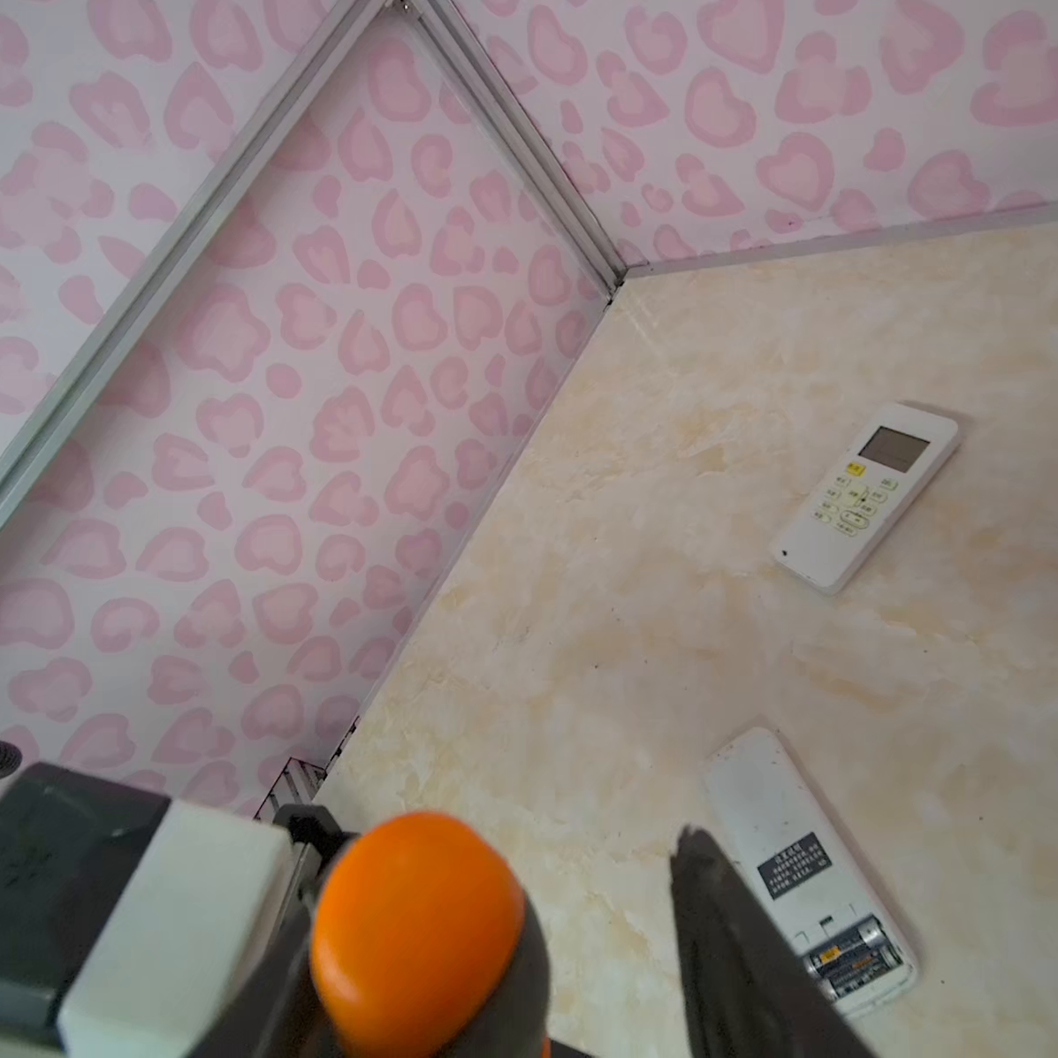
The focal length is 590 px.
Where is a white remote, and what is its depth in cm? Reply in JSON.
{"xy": [907, 441], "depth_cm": 39.7}
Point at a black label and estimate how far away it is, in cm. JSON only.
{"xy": [801, 861], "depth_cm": 31.9}
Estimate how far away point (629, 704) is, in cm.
46.0
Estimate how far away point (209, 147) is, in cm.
56.0
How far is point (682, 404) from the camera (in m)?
0.58
